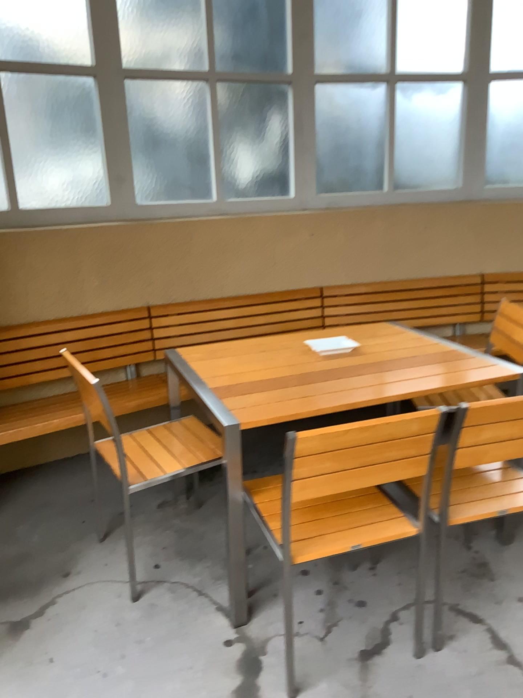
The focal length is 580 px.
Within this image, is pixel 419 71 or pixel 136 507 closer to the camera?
pixel 136 507

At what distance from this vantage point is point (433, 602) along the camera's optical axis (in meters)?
1.99

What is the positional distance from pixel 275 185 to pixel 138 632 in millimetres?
2597

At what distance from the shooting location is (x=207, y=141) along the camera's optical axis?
3.35 metres

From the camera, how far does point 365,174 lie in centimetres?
368

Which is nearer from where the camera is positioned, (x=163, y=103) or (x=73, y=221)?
(x=73, y=221)

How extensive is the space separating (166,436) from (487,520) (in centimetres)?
137

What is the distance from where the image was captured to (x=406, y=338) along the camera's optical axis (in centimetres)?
257

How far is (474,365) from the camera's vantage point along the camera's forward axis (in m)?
2.21

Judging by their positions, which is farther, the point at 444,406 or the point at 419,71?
the point at 419,71

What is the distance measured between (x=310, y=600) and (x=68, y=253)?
6.60ft

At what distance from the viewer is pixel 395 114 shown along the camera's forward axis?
362 cm

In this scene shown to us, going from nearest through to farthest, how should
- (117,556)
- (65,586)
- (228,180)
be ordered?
(65,586)
(117,556)
(228,180)

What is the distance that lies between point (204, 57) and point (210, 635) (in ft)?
9.32

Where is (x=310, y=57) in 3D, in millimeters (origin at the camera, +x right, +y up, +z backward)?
(295, 1666, -3389)

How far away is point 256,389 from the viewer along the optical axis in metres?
1.97

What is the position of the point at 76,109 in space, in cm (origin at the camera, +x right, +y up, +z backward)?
(-96, 121, -300)

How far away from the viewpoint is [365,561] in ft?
7.31

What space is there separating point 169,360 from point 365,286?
175 centimetres

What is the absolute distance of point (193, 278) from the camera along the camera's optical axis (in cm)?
332

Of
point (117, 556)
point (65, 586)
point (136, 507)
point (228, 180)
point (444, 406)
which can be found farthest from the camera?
point (228, 180)

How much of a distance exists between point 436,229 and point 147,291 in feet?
6.14

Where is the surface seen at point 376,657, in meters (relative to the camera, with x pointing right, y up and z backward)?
(0.36, -0.98, -1.79)
